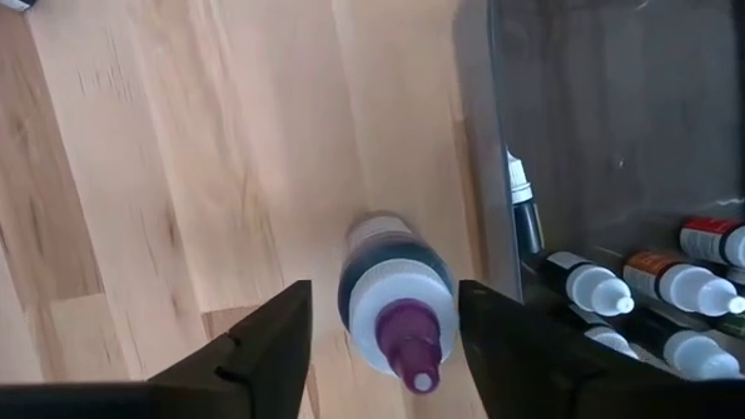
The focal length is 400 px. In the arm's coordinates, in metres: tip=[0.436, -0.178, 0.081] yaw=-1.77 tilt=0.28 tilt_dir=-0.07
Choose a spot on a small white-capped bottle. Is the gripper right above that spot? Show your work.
Small white-capped bottle: pixel (713, 237)
Where the gripper would land: (389, 295)
Error right in the picture ≈ 0.137 m
Error up in the picture ≈ 0.010 m
Picture right, in the arm's axes = (cos(yaw), sin(yaw)) = (cos(-1.77), sin(-1.77)) = (-0.198, -0.980)
Picture up, in the arm's axes = (-sin(yaw), cos(yaw)) = (0.980, -0.198)
Move = error right × picture right + error up × picture up = 0.137 × (-0.198, -0.980) + 0.010 × (0.980, -0.198) = (-0.017, -0.136) m
Target = tip + move = (0.436, -0.178) + (-0.017, -0.136) = (0.419, -0.314) m
Distance to move = √((-0.017)² + (-0.136)²) = 0.137 m
Lined up (within 0.02 m)? 0.137 ≥ 0.02, so no
